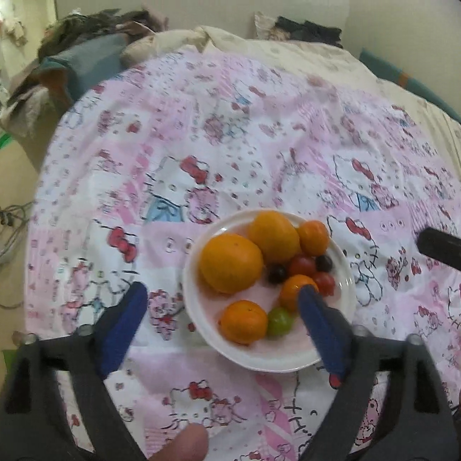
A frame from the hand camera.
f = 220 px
> A slot cut to match the width of the largest is used for the green grape at <279, 321>. Is the slot too narrow or too wide for it?
A. too narrow B. too wide
B. too wide
> Which of the largest or the green grape at <279, 321> would throw a shadow covering less area if both stood equally far from a single light?
A. the green grape B. the largest
A. the green grape
